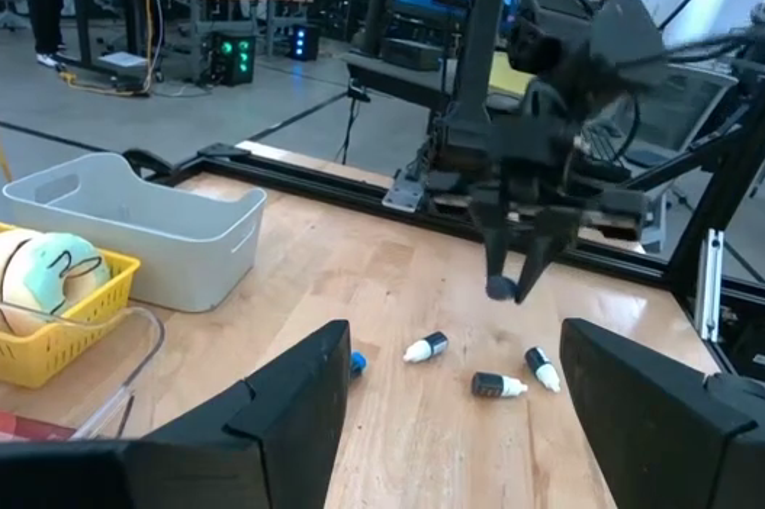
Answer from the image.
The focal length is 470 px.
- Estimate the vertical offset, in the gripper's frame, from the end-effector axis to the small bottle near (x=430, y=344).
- Down 7.0 inches
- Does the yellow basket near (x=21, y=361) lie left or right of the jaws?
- Left
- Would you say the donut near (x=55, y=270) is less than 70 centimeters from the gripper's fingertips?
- Yes
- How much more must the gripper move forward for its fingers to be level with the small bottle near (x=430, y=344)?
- 11.5 inches
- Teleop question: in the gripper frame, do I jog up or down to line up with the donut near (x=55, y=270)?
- Down
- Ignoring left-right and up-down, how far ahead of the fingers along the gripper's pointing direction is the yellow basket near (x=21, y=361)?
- 6.7 inches
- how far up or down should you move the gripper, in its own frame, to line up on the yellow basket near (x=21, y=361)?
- Down 4.7 inches
